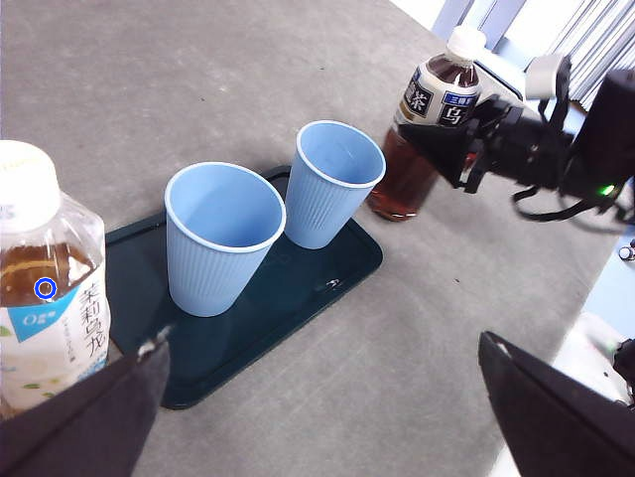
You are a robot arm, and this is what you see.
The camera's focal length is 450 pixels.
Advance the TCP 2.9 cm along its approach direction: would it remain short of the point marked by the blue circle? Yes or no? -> yes
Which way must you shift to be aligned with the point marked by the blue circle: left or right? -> For the point marked by the blue circle, it's left.
